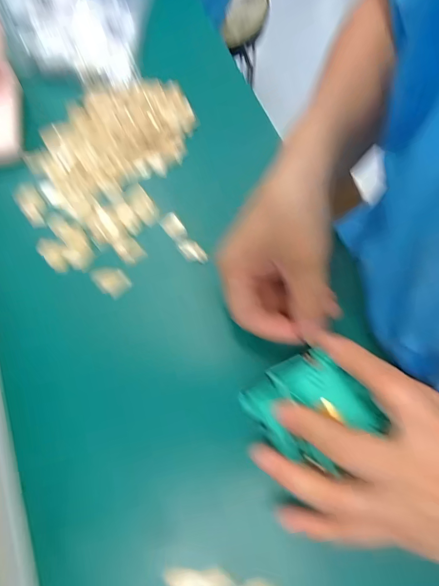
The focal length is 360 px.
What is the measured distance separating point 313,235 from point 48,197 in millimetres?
237

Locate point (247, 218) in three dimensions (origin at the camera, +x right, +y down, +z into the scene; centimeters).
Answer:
(1.8, -4.9, 24.6)

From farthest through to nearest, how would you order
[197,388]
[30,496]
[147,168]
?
[197,388]
[30,496]
[147,168]

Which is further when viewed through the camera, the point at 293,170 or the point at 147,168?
the point at 147,168

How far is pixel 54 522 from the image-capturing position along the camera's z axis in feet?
1.729

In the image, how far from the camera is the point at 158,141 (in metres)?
0.354

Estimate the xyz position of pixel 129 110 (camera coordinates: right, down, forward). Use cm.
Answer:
(-9.0, -17.7, 36.2)

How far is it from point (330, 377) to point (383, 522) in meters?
0.081

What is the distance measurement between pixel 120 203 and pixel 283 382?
21.2 centimetres

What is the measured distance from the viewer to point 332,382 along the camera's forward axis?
8.95 inches

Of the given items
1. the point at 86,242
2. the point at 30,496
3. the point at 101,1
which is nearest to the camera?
the point at 86,242

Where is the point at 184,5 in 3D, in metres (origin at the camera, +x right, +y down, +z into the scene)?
(-0.070, -0.539, 0.723)

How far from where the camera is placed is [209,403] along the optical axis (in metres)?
0.704

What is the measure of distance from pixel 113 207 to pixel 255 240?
153mm

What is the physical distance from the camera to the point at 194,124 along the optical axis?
1.195ft

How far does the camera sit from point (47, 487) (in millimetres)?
543

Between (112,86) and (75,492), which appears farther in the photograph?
(75,492)

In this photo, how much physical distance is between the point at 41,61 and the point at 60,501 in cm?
60.7

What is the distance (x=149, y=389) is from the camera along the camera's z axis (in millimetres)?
676

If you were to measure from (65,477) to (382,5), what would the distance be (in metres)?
0.703

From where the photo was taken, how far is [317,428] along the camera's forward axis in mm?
197

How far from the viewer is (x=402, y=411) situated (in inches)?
7.76

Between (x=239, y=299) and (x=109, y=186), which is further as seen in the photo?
(x=109, y=186)
